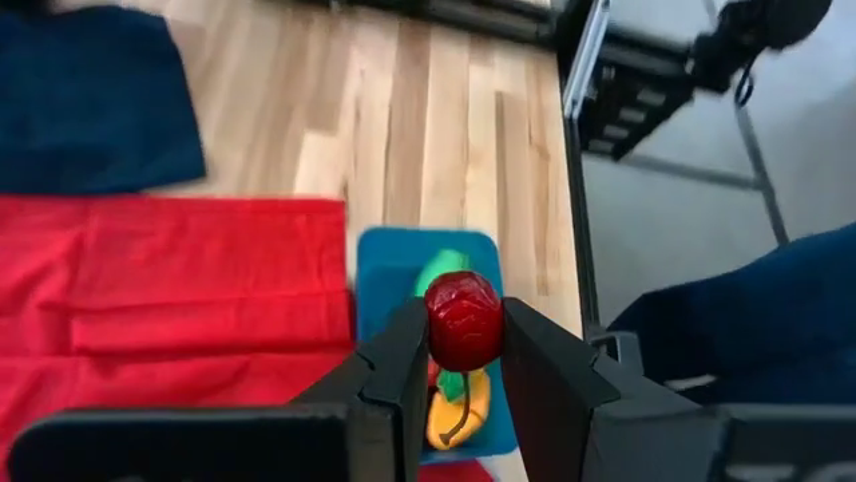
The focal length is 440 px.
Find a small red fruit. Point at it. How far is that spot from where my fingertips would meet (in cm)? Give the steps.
Where the fingertips would meet: pixel (471, 320), depth ≈ 11.0 cm
Small red fruit: pixel (462, 300), depth ≈ 10.1 cm
Ahead = object depth - fingertip depth = 10.1 - 11.0 = -0.9 cm
Right of the fingertips ≈ -0.3 cm
Down from the fingertips ≈ -0.6 cm
Distance = sqrt(ahead^2 + right^2 + down^2) = sqrt((-0.9)^2 + (-0.3)^2 + (-0.6)^2) = 1.1 cm
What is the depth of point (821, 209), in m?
2.004
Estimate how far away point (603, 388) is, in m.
0.063
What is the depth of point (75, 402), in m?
0.316
